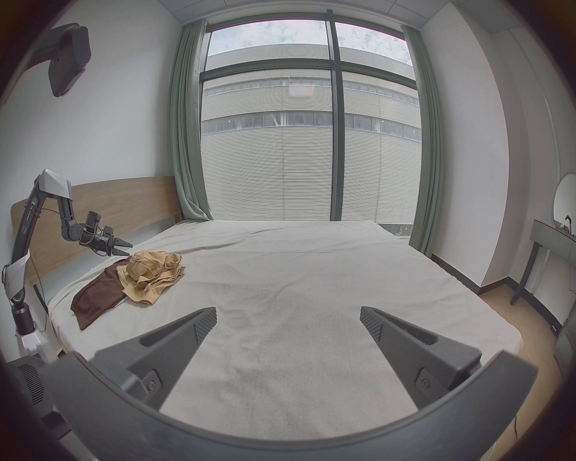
Has point (262, 208) got more than 0.81 m of space between it and the camera? Write 1 for yes and 0 for no.
1
what is distance of point (358, 121) to the camera
Answer in a sentence.
In this image, the depth of point (358, 121) is roughly 1.23 m.
What's the depth of point (280, 225) in this frame? Answer in a sentence.
The distance between the lens and point (280, 225) is 1.31 m.
how far away is point (324, 100) from point (311, 119)
Answer in a sentence.
A string stretched from point (311, 119) to point (324, 100) would measure 0.26 m.
How far off is point (358, 121) from point (309, 173)? Answer in a sentence.
The Euclidean distance from point (309, 173) to point (358, 121) measures 0.72 m.
From the camera, how far is point (309, 173)? Answer in a sentence.
Relative to the camera, point (309, 173) sits at a depth of 1.47 m.
